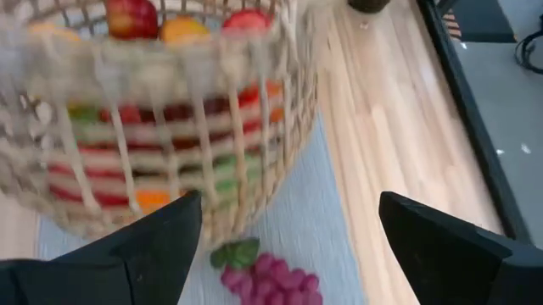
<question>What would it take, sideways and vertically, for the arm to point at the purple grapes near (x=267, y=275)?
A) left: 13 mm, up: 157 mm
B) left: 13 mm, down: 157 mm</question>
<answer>B)</answer>
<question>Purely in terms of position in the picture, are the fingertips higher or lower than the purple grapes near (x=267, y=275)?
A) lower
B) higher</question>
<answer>B)</answer>
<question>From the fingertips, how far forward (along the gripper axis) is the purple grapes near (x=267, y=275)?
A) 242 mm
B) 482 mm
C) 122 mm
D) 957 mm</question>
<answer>C)</answer>
